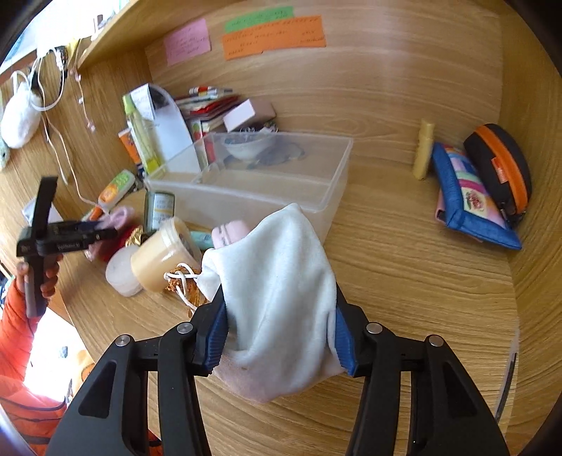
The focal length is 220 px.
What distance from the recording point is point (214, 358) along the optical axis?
0.229 feet

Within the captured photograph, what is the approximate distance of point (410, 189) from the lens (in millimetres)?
284

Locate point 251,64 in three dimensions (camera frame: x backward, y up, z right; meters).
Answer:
(-0.318, 0.321, -0.051)

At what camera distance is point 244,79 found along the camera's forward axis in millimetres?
348

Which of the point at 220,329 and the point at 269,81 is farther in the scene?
the point at 269,81

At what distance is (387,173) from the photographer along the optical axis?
12.61 inches

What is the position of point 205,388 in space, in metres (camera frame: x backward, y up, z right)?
(-0.141, -0.132, -0.062)

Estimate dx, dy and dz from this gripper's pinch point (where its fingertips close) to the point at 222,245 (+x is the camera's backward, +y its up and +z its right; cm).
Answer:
(-5.1, 2.6, -4.9)

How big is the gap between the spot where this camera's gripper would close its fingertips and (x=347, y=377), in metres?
0.09

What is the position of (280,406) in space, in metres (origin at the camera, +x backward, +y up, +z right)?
(-0.127, -0.133, 0.001)

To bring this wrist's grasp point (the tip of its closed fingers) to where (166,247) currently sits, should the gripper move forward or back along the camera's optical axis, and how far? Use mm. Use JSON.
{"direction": "forward", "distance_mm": 54}

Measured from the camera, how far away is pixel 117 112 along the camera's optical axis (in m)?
0.35

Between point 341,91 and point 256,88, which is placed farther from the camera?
point 256,88

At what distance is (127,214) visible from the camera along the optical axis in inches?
11.32

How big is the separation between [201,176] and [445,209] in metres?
0.38

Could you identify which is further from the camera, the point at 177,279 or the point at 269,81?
the point at 269,81

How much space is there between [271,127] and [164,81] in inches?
13.38

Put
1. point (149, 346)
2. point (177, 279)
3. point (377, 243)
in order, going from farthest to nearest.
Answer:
point (377, 243) > point (177, 279) > point (149, 346)

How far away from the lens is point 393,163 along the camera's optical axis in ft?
1.11

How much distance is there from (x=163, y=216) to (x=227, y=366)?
19.4 cm

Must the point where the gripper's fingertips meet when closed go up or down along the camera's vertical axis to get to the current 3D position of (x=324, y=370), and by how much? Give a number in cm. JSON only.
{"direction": "down", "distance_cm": 3.8}

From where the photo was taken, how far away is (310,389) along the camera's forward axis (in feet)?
0.44

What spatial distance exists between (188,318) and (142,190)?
34.9 cm

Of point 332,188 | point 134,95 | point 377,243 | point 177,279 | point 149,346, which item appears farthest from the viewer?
point 134,95

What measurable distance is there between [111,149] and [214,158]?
285mm

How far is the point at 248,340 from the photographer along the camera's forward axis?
0.09m

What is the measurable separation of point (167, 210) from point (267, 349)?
20.9cm
